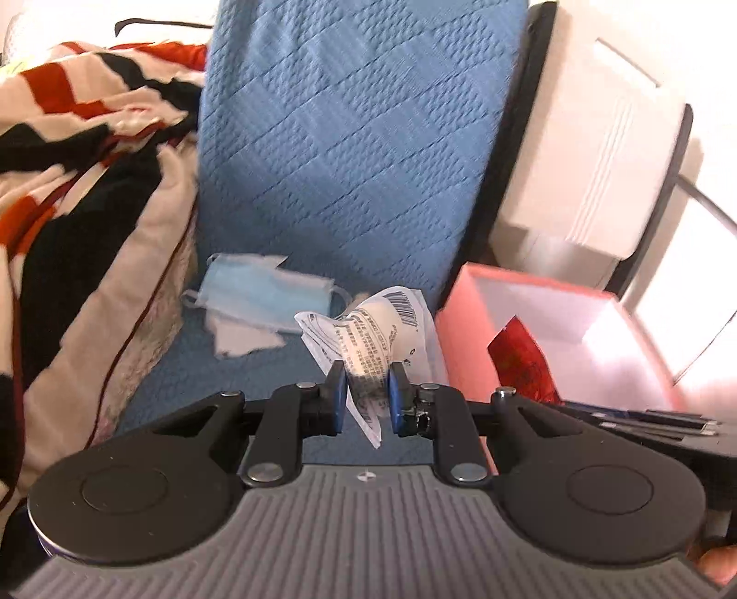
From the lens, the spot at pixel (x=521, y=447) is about seven centimetres away.
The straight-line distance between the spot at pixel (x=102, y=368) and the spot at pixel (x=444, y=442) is thirty-two centimetres.
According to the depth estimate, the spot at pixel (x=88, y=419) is twenty-one centimetres from the camera.
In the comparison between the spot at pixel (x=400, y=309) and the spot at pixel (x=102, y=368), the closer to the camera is the spot at pixel (x=400, y=309).
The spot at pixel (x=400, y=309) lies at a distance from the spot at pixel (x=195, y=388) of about twenty-eight centimetres.
